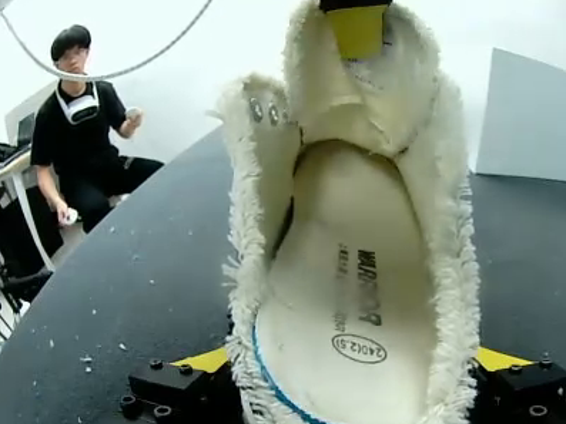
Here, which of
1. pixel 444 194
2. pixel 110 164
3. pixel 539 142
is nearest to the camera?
pixel 444 194

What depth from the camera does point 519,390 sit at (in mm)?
45

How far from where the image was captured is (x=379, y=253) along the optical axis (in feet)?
0.41

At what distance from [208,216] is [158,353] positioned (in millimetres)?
126

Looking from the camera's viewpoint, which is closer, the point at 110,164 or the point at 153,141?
the point at 110,164

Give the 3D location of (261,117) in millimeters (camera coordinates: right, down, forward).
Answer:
(-10, -38, 118)

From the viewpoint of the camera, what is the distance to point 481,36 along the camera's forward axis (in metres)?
1.00

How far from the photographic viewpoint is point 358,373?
69mm

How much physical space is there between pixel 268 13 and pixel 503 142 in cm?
139.6

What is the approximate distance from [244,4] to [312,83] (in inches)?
59.27

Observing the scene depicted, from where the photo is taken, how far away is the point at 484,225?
186mm

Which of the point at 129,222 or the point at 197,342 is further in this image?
the point at 129,222

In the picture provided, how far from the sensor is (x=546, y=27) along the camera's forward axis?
844 mm

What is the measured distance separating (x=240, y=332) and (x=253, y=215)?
0.04 metres

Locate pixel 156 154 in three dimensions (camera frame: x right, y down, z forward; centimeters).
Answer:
(-80.4, -36.5, 174.5)

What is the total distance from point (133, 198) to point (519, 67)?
41.7cm

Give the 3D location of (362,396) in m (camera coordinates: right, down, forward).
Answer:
(0.018, 0.045, 0.061)

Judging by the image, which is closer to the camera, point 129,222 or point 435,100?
point 435,100

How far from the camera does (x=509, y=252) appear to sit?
0.15 m

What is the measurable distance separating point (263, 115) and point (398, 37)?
6.4 cm

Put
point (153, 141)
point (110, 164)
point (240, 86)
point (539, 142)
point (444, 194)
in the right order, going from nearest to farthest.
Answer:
point (444, 194)
point (240, 86)
point (539, 142)
point (110, 164)
point (153, 141)

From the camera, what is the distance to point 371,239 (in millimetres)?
130

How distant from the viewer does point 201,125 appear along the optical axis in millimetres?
1622
